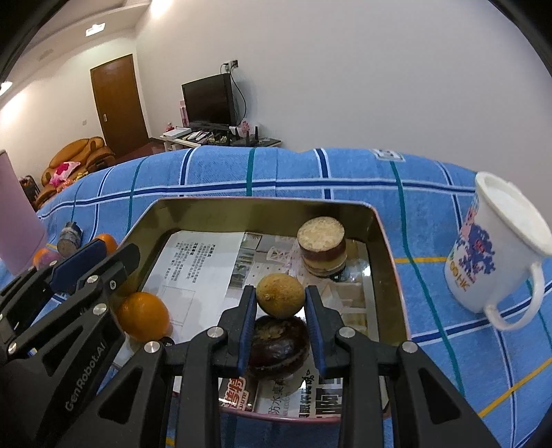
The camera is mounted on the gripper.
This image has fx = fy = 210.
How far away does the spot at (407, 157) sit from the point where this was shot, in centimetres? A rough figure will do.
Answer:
20 cm.
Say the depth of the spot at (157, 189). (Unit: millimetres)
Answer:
218 mm.
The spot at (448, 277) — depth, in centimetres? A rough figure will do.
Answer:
15 cm.
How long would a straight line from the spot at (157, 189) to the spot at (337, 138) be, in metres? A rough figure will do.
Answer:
1.16 m.
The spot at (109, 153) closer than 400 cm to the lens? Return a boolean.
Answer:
True
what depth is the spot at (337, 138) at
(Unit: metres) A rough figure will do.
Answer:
1.12 m.
